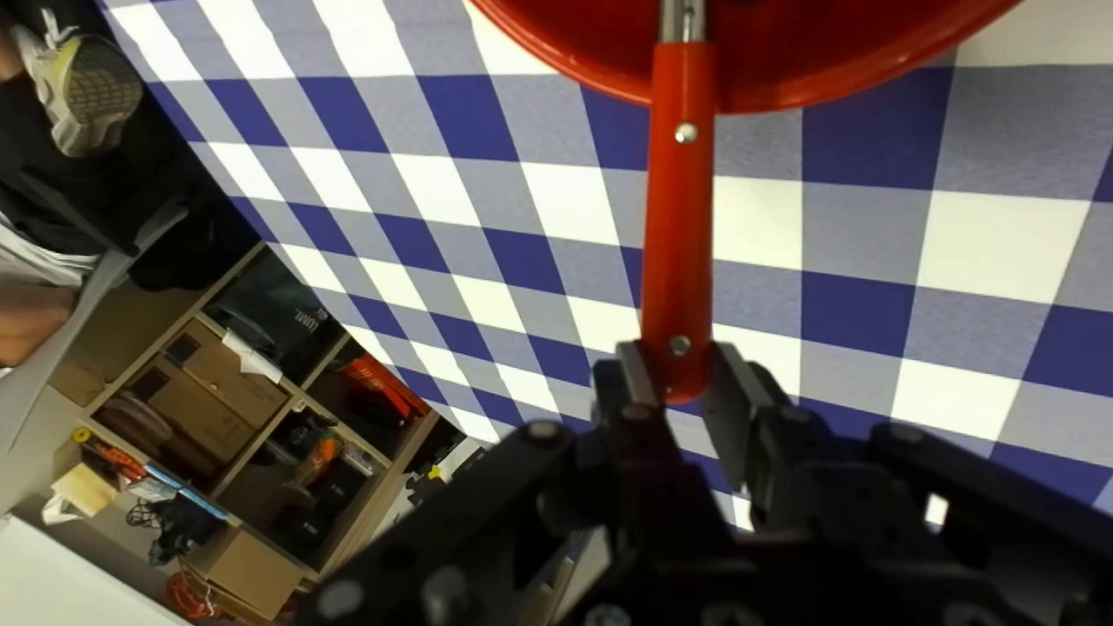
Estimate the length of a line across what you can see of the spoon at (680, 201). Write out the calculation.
Real size ~ 1.6 cm
Edges: (647, 200), (712, 203)
Size in the image = sqrt((712 - 647)**2 + (203 - 200)**2) = 65 px
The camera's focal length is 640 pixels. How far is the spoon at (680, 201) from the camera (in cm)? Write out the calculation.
Distance = focal length * real size / size in the image = 640 * 1.6 / 65 = 15.8 cm
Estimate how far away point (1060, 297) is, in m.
0.214
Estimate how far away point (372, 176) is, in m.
0.355
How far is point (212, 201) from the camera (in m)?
1.787
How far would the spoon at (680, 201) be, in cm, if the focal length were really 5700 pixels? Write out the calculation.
Distance = focal length * real size / size in the image = 5700 * 1.6 / 65 = 140.3 cm
